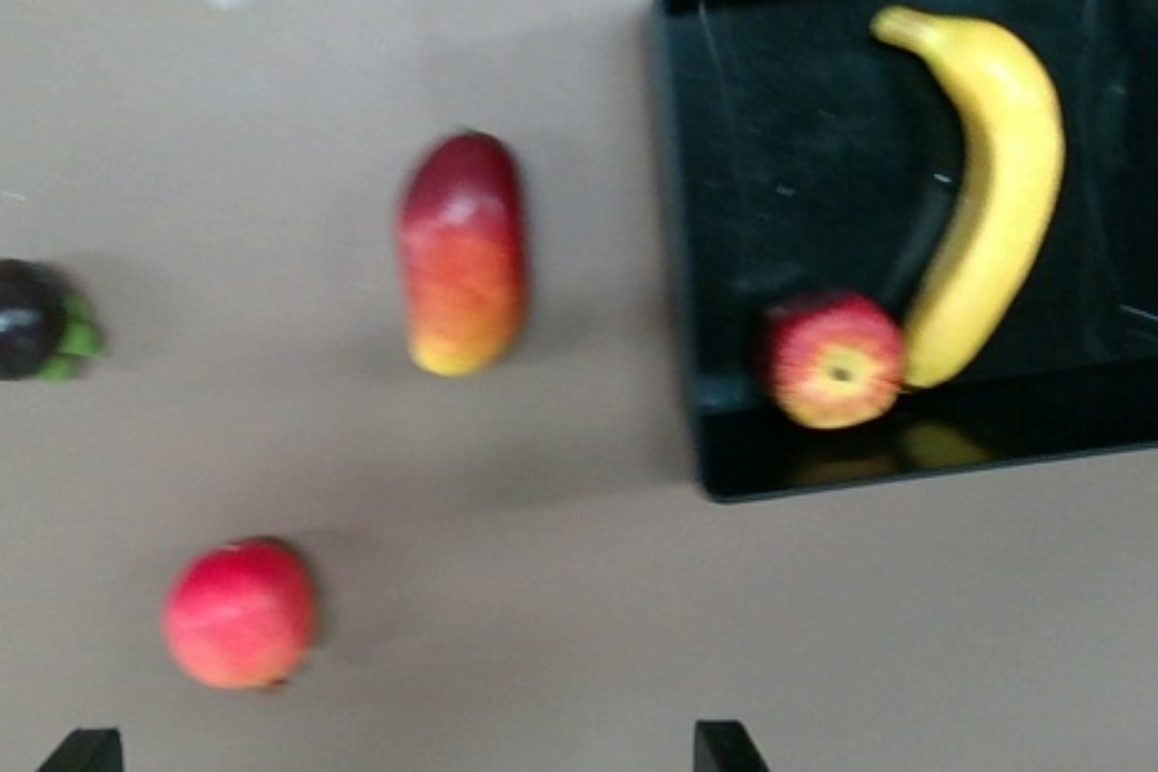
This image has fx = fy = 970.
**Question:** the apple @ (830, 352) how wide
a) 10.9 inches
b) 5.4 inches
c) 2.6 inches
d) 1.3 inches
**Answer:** c

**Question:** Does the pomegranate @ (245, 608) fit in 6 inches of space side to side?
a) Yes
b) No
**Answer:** a

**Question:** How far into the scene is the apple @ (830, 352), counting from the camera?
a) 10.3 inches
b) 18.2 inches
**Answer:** b

